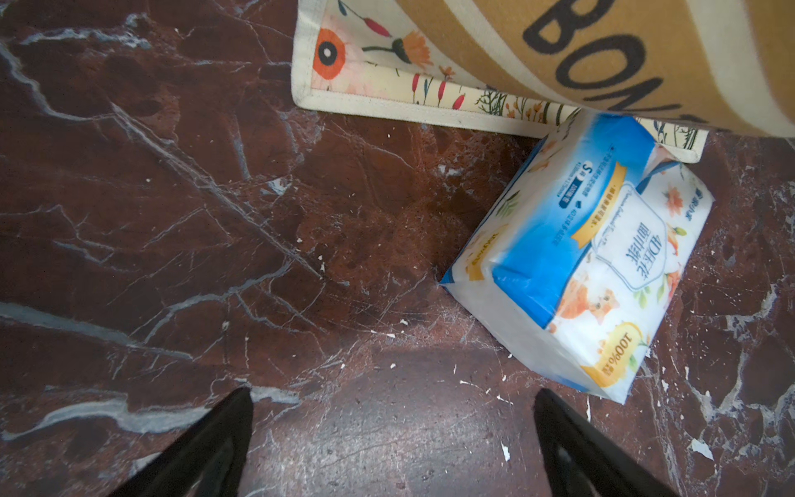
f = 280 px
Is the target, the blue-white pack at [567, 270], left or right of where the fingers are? Right.
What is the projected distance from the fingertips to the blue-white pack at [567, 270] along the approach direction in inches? 1.9 in.
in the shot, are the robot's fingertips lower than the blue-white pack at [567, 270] Yes.
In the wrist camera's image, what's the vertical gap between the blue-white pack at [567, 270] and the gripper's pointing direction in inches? 0.8 in up.
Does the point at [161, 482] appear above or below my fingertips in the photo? Below.
